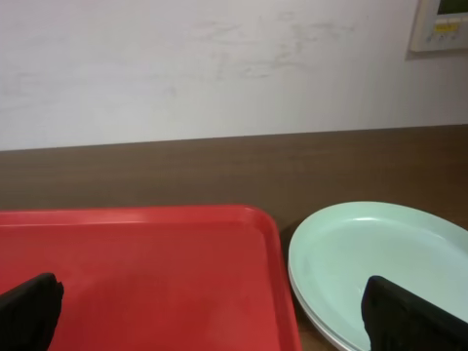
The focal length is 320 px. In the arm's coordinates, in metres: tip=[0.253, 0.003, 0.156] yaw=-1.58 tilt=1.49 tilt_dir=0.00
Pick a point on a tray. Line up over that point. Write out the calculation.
Tray: at (96, 263)
Spot straight below the gripper: below the image
Offset right in the image ≈ -0.137 m
Offset up in the image ≈ 0.181 m
Image right, in the arm's axes = (cos(yaw), sin(yaw)) = (cos(-1.58), sin(-1.58)) = (-0.009, -1.000)
Image up, in the arm's axes = (-sin(yaw), cos(yaw)) = (1.000, -0.009)
Move = offset right × image right + offset up × image up = -0.137 × (-0.009, -1.000) + 0.181 × (1.000, -0.009) = (0.182, 0.135) m
New position = tip + move = (0.253, 0.003) + (0.182, 0.135) = (0.435, 0.138) m
Distance to move = √(0.182² + 0.135²) = 0.227 m
Lined up before the move (within 0.02 m)? 0.227 ≥ 0.02, so no
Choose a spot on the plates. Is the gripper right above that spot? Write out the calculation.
Plates: at (417, 268)
Spot straight below the gripper: below the image
Offset right in the image ≈ 0.183 m
Offset up in the image ≈ 0.150 m
Image right, in the arm's axes = (cos(yaw), sin(yaw)) = (cos(-1.58), sin(-1.58)) = (-0.009, -1.000)
Image up, in the arm's axes = (-sin(yaw), cos(yaw)) = (1.000, -0.009)
Move = offset right × image right + offset up × image up = 0.183 × (-0.009, -1.000) + 0.150 × (1.000, -0.009) = (0.148, -0.184) m
New position = tip + move = (0.253, 0.003) + (0.148, -0.184) = (0.401, -0.181) m
Distance to move = √(0.148² + (-0.184)²) = 0.236 m
Lined up (within 0.02 m)? 0.236 ≥ 0.02, so no
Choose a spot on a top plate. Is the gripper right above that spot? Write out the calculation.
Top plate: at (398, 263)
Spot straight below the gripper: below the image
Offset right in the image ≈ 0.169 m
Offset up in the image ≈ 0.158 m
Image right, in the arm's axes = (cos(yaw), sin(yaw)) = (cos(-1.58), sin(-1.58)) = (-0.009, -1.000)
Image up, in the arm's axes = (-sin(yaw), cos(yaw)) = (1.000, -0.009)
Move = offset right × image right + offset up × image up = 0.169 × (-0.009, -1.000) + 0.158 × (1.000, -0.009) = (0.156, -0.170) m
New position = tip + move = (0.253, 0.003) + (0.156, -0.170) = (0.409, -0.167) m
Distance to move = √(0.156² + (-0.170)²) = 0.231 m
Lined up (within 0.02 m)? 0.231 ≥ 0.02, so no
